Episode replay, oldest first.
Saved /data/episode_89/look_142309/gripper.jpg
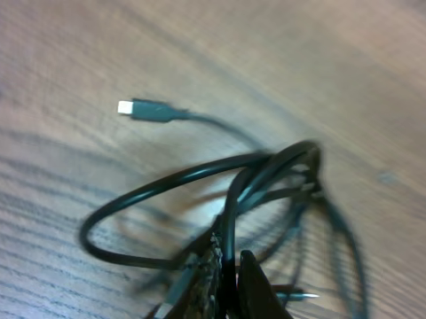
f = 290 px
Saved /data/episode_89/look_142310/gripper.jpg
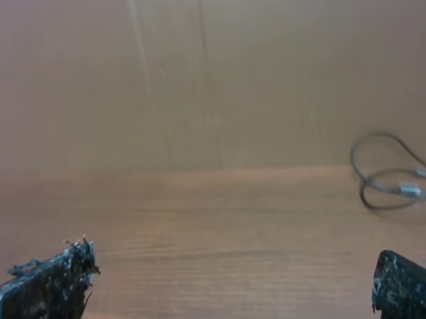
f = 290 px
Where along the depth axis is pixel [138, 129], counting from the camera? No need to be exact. 67 centimetres
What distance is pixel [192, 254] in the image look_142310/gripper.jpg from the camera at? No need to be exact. 41 centimetres
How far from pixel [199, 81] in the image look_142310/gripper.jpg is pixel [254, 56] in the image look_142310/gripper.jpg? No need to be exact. 12 centimetres
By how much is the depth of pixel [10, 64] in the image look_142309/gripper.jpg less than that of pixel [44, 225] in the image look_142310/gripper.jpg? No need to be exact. 36 centimetres
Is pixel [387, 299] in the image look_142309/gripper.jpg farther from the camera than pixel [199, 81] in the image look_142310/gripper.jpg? No
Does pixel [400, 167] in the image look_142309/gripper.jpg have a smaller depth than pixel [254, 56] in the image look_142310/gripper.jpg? Yes
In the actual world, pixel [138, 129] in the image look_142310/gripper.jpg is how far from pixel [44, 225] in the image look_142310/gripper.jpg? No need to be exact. 26 centimetres
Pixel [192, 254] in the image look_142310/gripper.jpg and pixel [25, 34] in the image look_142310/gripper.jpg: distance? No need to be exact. 60 centimetres
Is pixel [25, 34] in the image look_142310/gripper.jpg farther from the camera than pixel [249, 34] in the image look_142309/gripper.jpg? Yes
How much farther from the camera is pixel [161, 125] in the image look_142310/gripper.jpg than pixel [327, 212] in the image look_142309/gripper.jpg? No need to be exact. 45 centimetres
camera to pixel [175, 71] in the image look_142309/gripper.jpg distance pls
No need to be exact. 20 centimetres
